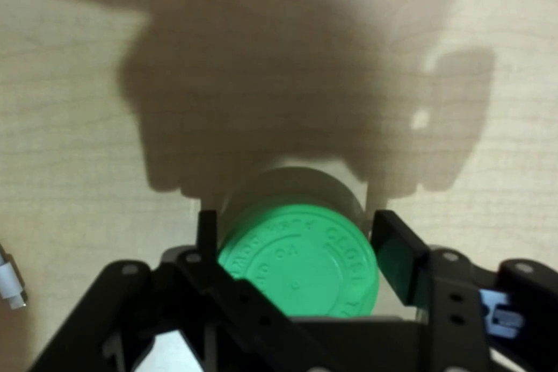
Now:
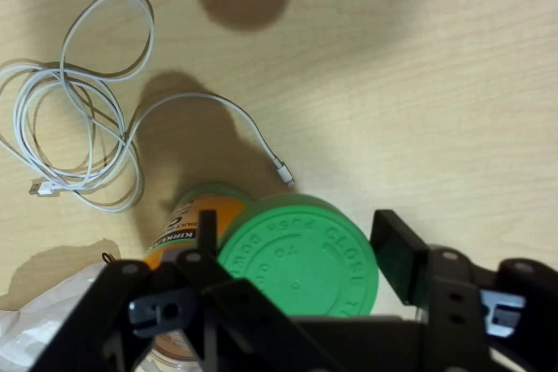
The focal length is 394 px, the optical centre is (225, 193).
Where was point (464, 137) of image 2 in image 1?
hidden
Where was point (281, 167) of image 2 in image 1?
[1, 265]
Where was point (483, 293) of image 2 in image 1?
on the gripper
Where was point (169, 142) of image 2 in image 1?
out of view
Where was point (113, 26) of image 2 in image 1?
out of view
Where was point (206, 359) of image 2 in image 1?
on the gripper
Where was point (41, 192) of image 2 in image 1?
out of view
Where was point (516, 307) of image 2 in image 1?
on the gripper
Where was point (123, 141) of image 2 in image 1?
out of view
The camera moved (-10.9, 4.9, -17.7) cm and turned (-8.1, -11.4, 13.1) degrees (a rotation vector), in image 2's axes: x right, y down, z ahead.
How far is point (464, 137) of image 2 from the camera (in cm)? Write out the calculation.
Same point in image 1: hidden, so can't triangulate
Depth ≈ 35.0 cm
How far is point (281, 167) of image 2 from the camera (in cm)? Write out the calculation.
Same point in image 1: (1, 265)
Lens distortion: small
Without the rotation = (1, 265) rotated by (8.1, 11.4, -13.1) degrees = (112, 241)
Shift in x = 112 − 281 = -169 px
Pixels from centre = 112 − 225 = -113 px
Depth = (focal length × move right − pixels from centre × move ahead) / shift = (394 × (-10.9) − (-113) × (-17.7)) / (-169) = (-4294.6 − 2000.1) / (-169) = -6294.7 / (-169) = 37.2 cm
